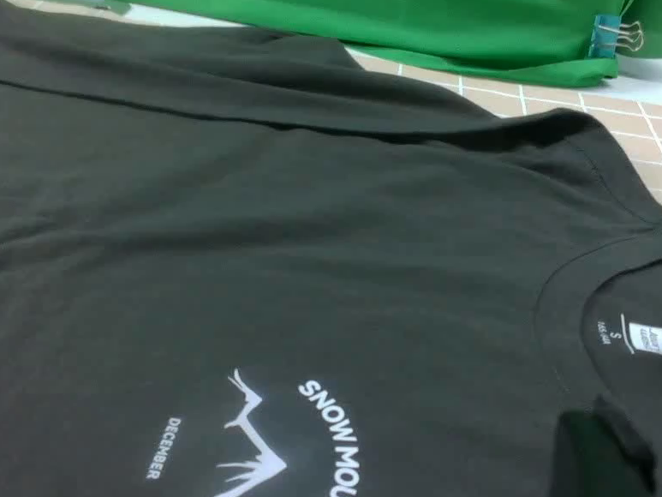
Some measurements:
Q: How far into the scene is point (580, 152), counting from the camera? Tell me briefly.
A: Its depth is about 505 mm.
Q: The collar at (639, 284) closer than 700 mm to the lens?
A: Yes
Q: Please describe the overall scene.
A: A dark T-shirt with white printed lettering and a mountain-like line design is spread across a surface with a grid of white lines. Green fabric hangs behind it, held by a blue clip at the upper right. A blurry dark object, possibly part of the gripper, intrudes at the lower right.
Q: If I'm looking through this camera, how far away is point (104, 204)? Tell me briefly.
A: It's 416 mm away.
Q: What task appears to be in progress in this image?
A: A garment appears to be being handled on a flat surface, possibly to fold or straighten it.
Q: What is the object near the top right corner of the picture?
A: A binder clip
